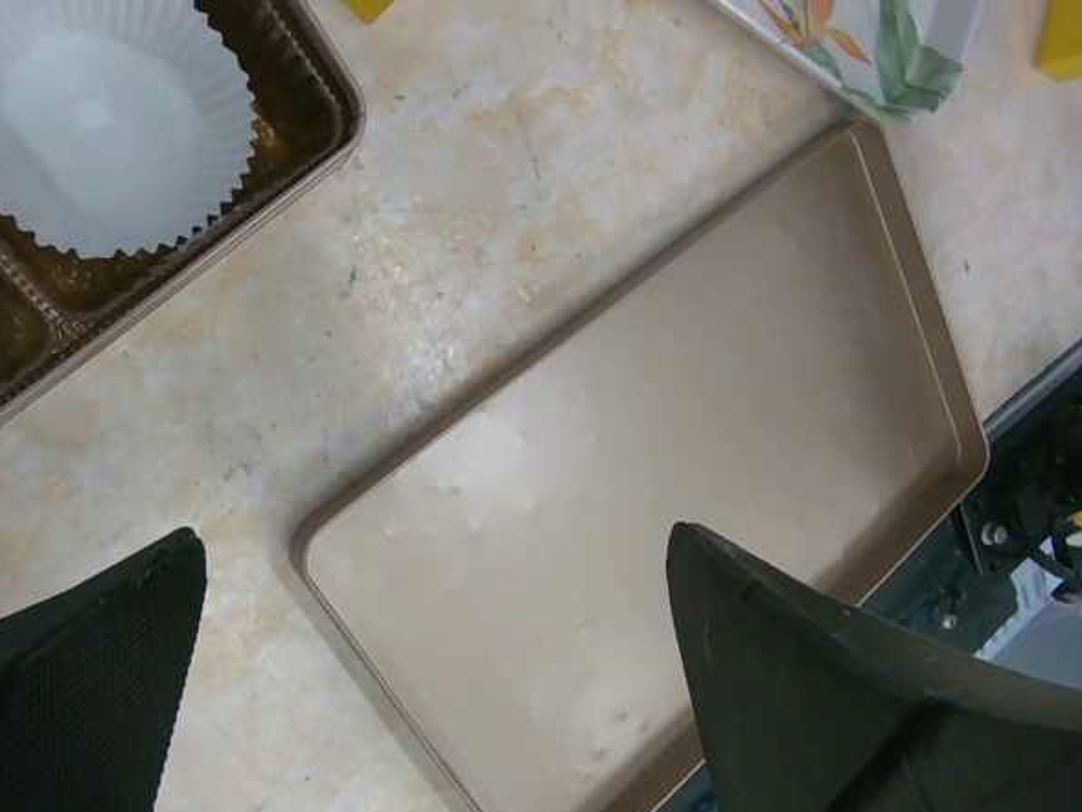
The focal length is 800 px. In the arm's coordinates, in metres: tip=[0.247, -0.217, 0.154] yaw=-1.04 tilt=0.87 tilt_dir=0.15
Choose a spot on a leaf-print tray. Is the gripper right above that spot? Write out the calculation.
Leaf-print tray: at (880, 46)
Going straight down, the gripper lands at: (274, 466)
Offset right in the picture ≈ 0.280 m
Offset up in the picture ≈ 0.185 m
Picture right, in the arm's axes = (cos(yaw), sin(yaw)) = (cos(-1.04), sin(-1.04)) = (0.506, -0.862)
Picture up, in the arm's axes = (-sin(yaw), cos(yaw)) = (0.862, 0.506)
Move = offset right · picture right + offset up · picture up = 0.280 · (0.506, -0.862) + 0.185 · (0.862, 0.506) = (0.301, -0.148) m
Goal = tip + move = (0.247, -0.217) + (0.301, -0.148) = (0.548, -0.365) m
Distance to move = √(0.301² + (-0.148)²) = 0.335 m
Lined up (within 0.02 m)? 0.335 ≥ 0.02, so no
